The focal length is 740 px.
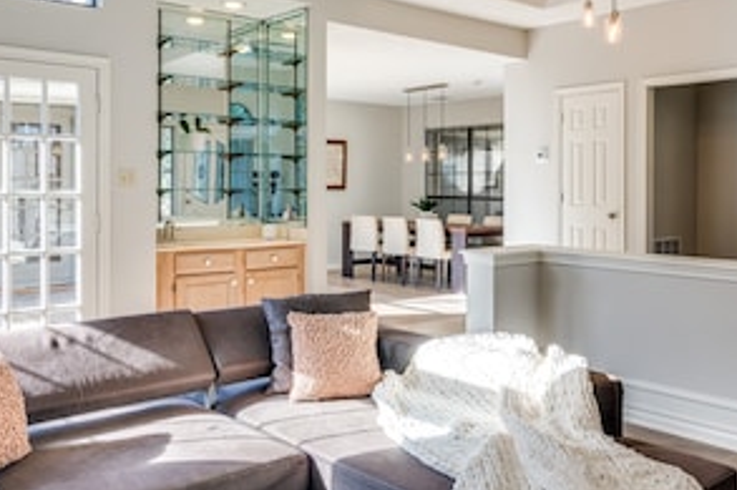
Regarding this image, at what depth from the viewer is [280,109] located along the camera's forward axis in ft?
18.3

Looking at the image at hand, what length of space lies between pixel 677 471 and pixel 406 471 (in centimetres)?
88

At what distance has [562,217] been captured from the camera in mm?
6810

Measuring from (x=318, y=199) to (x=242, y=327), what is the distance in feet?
6.87

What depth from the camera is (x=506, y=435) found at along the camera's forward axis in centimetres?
249

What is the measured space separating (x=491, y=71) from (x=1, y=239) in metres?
5.38

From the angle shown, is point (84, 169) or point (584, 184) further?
point (584, 184)

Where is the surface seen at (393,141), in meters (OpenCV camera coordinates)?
(0.43, -1.69, 11.92)

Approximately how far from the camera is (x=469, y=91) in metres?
10.1

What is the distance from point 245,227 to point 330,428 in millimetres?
2809

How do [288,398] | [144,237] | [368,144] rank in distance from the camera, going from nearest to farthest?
[288,398]
[144,237]
[368,144]

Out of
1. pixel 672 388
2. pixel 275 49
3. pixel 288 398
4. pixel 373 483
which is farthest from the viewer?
pixel 275 49

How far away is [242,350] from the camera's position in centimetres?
350

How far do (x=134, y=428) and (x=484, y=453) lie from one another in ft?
4.65

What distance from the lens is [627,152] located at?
6180 mm

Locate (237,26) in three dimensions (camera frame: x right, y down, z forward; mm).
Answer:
(-977, -1660, 5544)

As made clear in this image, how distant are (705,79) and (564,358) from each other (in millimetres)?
3736

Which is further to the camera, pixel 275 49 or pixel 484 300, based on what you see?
pixel 275 49

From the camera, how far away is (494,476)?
2.28 m

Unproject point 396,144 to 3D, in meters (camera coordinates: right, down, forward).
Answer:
(0.47, -1.66, 11.97)

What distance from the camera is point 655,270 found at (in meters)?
4.02

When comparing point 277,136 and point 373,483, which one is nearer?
point 373,483

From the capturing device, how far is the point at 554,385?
2.80 m
